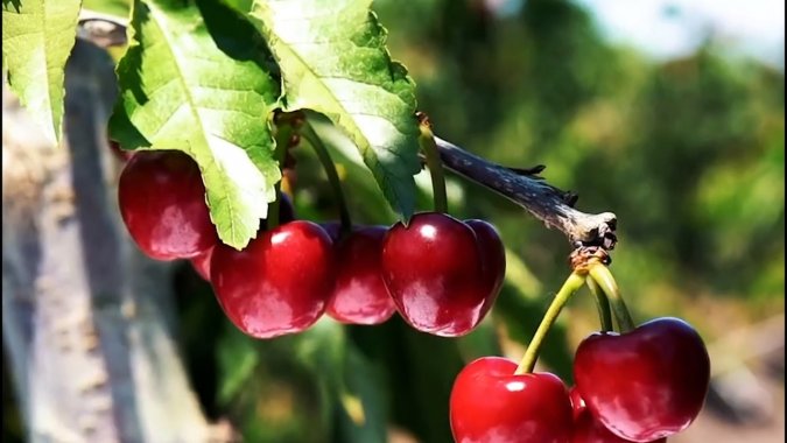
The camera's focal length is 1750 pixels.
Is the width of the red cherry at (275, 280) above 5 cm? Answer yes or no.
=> no
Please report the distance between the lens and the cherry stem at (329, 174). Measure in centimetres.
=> 37
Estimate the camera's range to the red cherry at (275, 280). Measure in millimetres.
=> 344
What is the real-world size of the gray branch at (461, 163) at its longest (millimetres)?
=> 106
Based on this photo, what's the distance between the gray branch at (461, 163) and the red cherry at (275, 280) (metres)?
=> 0.04
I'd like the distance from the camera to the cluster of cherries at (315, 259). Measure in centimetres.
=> 34
